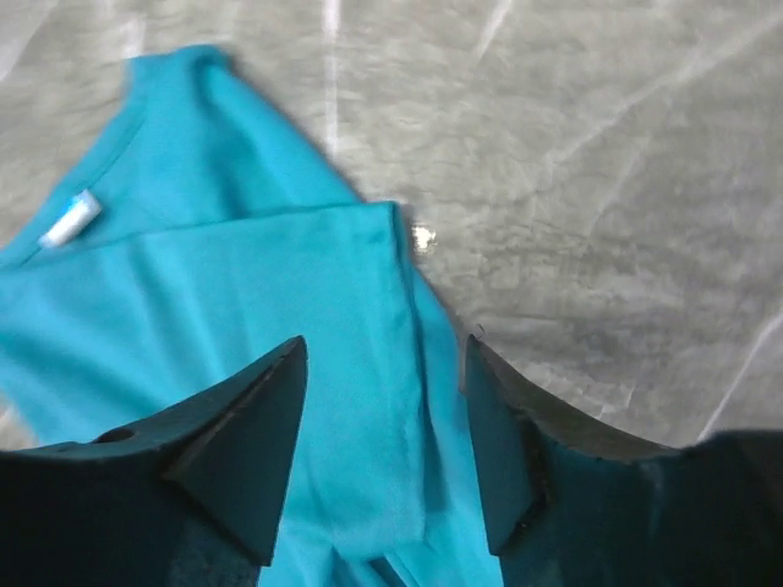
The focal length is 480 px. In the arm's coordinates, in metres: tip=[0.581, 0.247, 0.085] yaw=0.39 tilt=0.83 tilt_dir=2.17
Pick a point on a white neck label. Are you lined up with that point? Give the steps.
White neck label: pixel (70, 220)
Going straight down, the gripper lands at: (417, 325)
Gap right in the picture ≈ -0.172 m
Gap up in the picture ≈ 0.046 m
Picture right, in the arm's axes = (cos(yaw), sin(yaw)) = (cos(0.39), sin(0.39)) = (0.925, 0.380)
Picture up, in the arm's axes = (-sin(yaw), cos(yaw)) = (-0.380, 0.925)
Move = gap right × picture right + gap up × picture up = -0.172 × (0.925, 0.380) + 0.046 × (-0.380, 0.925) = (-0.177, -0.023) m
Goal = tip + move = (0.581, 0.247) + (-0.177, -0.023) = (0.404, 0.224) m
Length of the move = √((-0.177)² + (-0.023)²) = 0.178 m
Lined up (within 0.02 m)? 0.178 ≥ 0.02, so no
